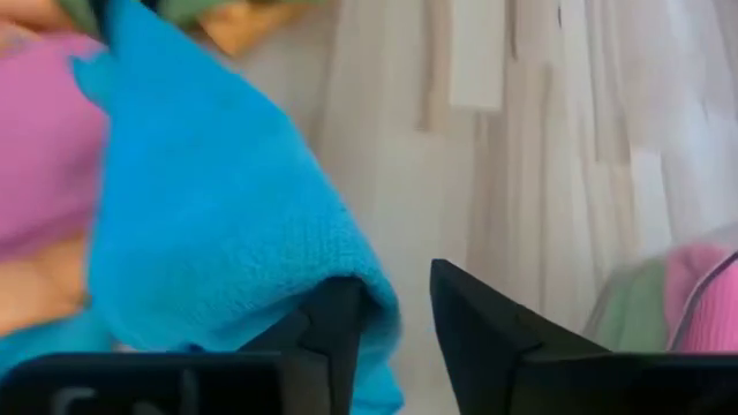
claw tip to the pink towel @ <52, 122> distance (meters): 0.228
